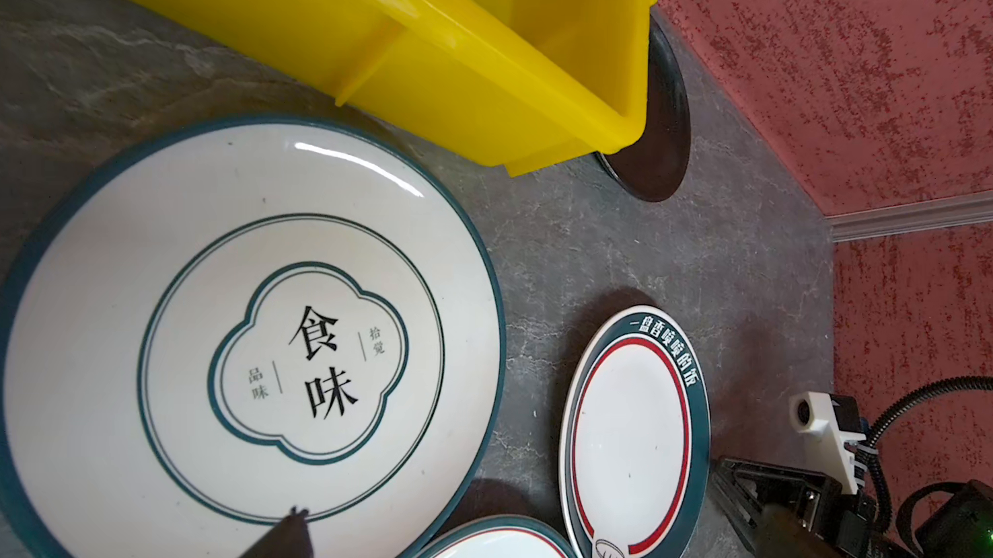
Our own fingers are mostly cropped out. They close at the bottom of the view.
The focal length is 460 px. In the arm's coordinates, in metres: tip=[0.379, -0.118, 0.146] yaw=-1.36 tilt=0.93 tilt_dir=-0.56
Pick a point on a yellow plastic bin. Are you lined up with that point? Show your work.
Yellow plastic bin: at (519, 82)
Spot straight below the gripper: (315, 446)
Error right in the image ≈ 0.033 m
Error up in the image ≈ 0.125 m
Image right, in the arm's axes = (cos(yaw), sin(yaw)) = (cos(-1.36), sin(-1.36)) = (0.209, -0.978)
Image up, in the arm's axes = (-sin(yaw), cos(yaw)) = (0.978, 0.209)
Move = error right · image right + error up · image up = 0.033 · (0.209, -0.978) + 0.125 · (0.978, 0.209) = (0.129, -0.006) m
Target = tip + move = (0.379, -0.118) + (0.129, -0.006) = (0.508, -0.124) m
Distance to move = √(0.129² + (-0.006)²) = 0.129 m
Lined up (within 0.02 m)? 0.129 ≥ 0.02, so no
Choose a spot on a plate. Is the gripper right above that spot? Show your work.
Plate: at (636, 421)
Spot straight below the gripper: (315, 446)
Error right in the image ≈ 0.230 m
Error up in the image ≈ -0.014 m (as if seen from straight overhead; perspective puts the point's pixel above the landing spot)
Image right, in the arm's axes = (cos(yaw), sin(yaw)) = (cos(-1.36), sin(-1.36)) = (0.209, -0.978)
Image up, in the arm's axes = (-sin(yaw), cos(yaw)) = (0.978, 0.209)
Move = error right · image right + error up · image up = 0.230 · (0.209, -0.978) + (-0.014) · (0.978, 0.209) = (0.034, -0.228) m
Target = tip + move = (0.379, -0.118) + (0.034, -0.228) = (0.413, -0.346) m
Distance to move = √(0.034² + (-0.228)²) = 0.231 m
Lined up (within 0.02 m)? 0.231 ≥ 0.02, so no
